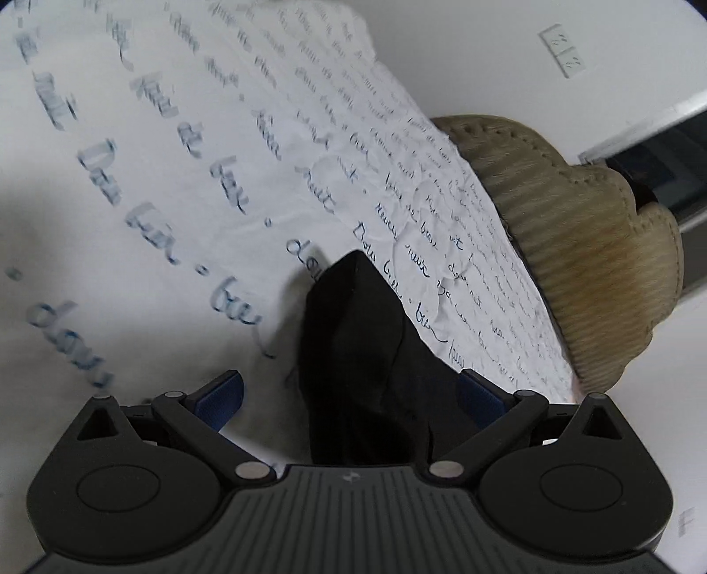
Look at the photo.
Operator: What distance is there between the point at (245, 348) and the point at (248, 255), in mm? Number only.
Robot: 53
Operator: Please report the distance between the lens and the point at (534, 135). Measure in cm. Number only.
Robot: 86.6
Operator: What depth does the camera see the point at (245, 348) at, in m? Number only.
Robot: 0.156
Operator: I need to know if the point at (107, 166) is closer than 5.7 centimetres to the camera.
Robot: No
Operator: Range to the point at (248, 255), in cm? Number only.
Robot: 17.8
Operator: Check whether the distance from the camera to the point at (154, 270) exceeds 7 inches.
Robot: No
